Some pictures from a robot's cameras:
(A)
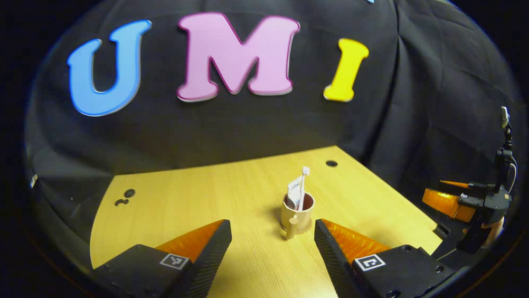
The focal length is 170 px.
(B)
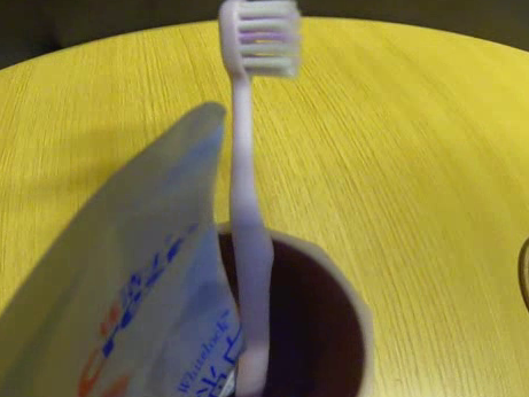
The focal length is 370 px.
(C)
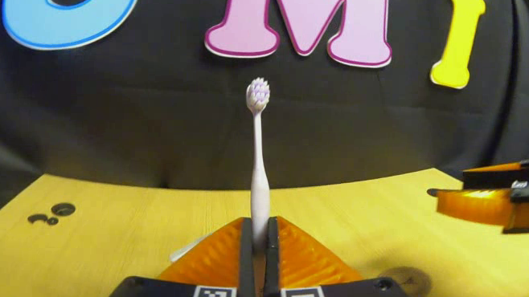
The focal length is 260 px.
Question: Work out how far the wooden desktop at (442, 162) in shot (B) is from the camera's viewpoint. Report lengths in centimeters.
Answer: 26 cm.

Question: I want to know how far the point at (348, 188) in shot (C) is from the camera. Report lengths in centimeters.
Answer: 59 cm.

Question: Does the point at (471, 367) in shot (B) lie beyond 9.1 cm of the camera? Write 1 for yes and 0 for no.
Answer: 1

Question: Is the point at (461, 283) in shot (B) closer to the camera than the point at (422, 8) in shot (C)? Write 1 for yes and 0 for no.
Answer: 1

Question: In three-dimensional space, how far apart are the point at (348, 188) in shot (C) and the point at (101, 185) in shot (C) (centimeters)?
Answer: 57 cm.

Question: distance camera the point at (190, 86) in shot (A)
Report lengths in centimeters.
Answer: 42 cm.

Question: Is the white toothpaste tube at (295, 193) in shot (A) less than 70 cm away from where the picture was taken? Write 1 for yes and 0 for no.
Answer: 1

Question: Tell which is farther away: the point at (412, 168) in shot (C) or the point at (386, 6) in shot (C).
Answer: The point at (412, 168) in shot (C).

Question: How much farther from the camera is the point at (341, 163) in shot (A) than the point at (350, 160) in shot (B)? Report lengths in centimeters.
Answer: 44 cm.

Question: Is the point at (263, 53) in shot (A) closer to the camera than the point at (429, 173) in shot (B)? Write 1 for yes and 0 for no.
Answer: 0

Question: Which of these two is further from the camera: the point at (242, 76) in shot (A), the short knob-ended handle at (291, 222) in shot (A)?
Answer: The point at (242, 76) in shot (A).

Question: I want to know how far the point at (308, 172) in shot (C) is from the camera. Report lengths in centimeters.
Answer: 56 cm.

